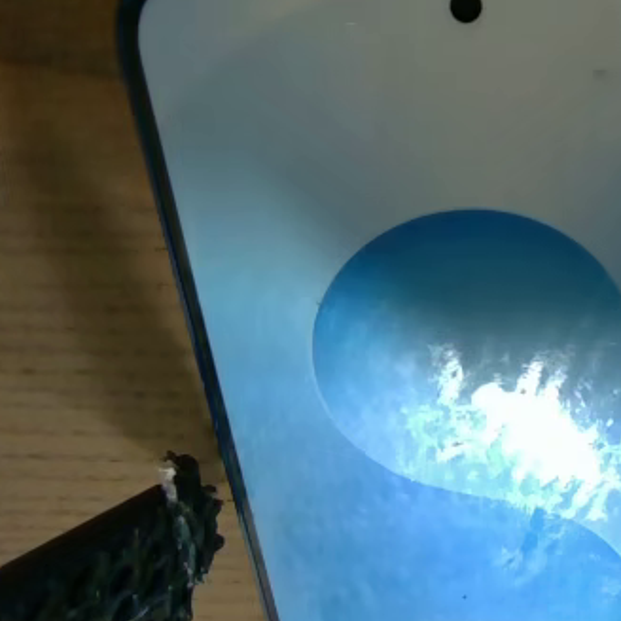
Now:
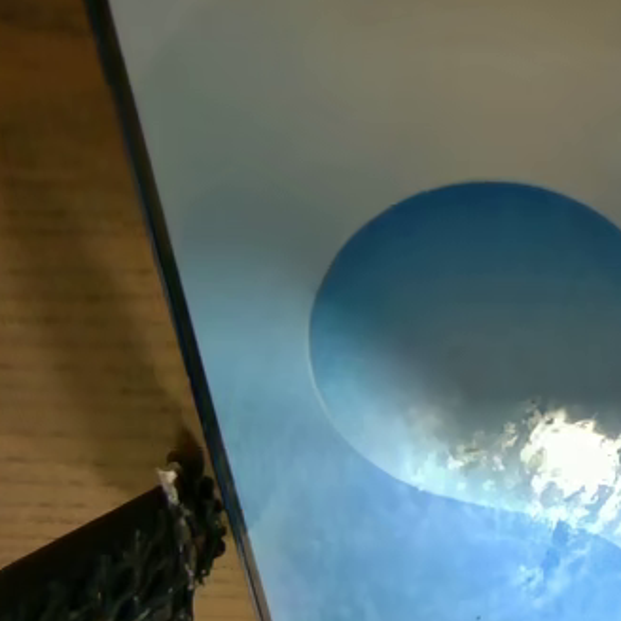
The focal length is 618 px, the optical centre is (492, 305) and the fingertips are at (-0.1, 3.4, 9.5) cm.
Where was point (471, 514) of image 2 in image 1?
[457, 502]
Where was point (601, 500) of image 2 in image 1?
[573, 488]
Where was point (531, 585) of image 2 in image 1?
[511, 566]
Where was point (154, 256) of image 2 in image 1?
[173, 272]
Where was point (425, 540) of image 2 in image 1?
[415, 526]
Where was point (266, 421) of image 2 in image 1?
[273, 418]
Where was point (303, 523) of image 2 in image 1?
[305, 511]
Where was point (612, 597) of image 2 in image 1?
[585, 576]
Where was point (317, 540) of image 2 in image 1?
[317, 526]
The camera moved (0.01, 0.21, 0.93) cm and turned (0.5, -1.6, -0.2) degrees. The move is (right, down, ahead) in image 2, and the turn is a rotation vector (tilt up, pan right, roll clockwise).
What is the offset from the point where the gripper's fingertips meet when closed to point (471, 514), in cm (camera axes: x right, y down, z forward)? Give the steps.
Match in image 1: (457, 502)
Lens distortion: small
With the camera's turn undone = (457, 502) rotated by (-0.5, 1.6, 0.2) degrees = (474, 508)
Disparity in y = 508 − 514 = -6 px, too small to triangulate
Depth by eye ≈ 8.4 cm
Right of the camera = (x − centre x) × depth ÷ focal length = (471 − 492) × 8.4 ÷ 618 = -0.3 cm
Down from the camera = (y − centre y) × depth ÷ focal length = (514 − 305) × 8.4 ÷ 618 = 2.8 cm
From the fingertips = (right, down, depth) − fingertips = (-0.3, 2.8, 8.4) − (-0.1, 3.4, 9.5) = (-0.2, -0.6, -1.1) cm
Between the fingers? yes
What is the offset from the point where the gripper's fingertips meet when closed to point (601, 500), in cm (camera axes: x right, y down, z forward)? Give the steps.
Match in image 1: (573, 488)
Lens distortion: small
With the camera's turn undone = (573, 488) rotated by (-0.5, 1.6, 0.2) degrees = (590, 495)
Disparity in x = 590 − 601 = -11 px
Pixels from centre = 590 − 492 = 98 px
Depth = (focal length × move right − pixels from centre × move ahead) ÷ disparity = (618 × 0.01 − 98 × 0.93) ÷ (-11) = (6.18 − 91.14) ÷ (-11) = -84.96 ÷ (-11) = 7.7 cm
Right of the camera = (x − centre x) × depth ÷ focal length = (601 − 492) × 7.7 ÷ 618 = 1.4 cm
Down from the camera = (y − centre y) × depth ÷ focal length = (500 − 305) × 7.7 ÷ 618 = 2.4 cm
From the fingertips = (right, down, depth) − fingertips = (1.4, 2.4, 7.7) − (-0.1, 3.4, 9.5) = (1.5, -1.0, -1.8) cm
Between the fingers? maybe
